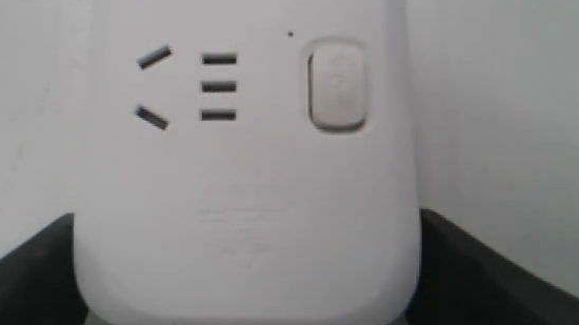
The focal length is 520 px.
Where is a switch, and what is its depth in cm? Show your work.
Position in the image: (337, 82)
Opposite edges: (336, 43), (339, 129)
Size in pixels = √((339 - 336)² + (129 - 43)²) = 86 px
Actual size ≈ 1.9 cm
Depth = focal length × actual size / size in pixels = 520 × 1.9 / 86 = 11.5 cm
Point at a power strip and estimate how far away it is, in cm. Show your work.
Position in the image: (248, 208)
Opposite edges: (83, 120), (407, 120)
Size in pixels = 407 - 83 = 324 px
Actual size ≈ 7.0 cm
Depth = focal length × actual size / size in pixels = 520 × 7.0 / 324 = 11.2 cm
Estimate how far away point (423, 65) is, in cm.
13.9
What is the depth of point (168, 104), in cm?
11.2
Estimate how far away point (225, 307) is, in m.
0.101
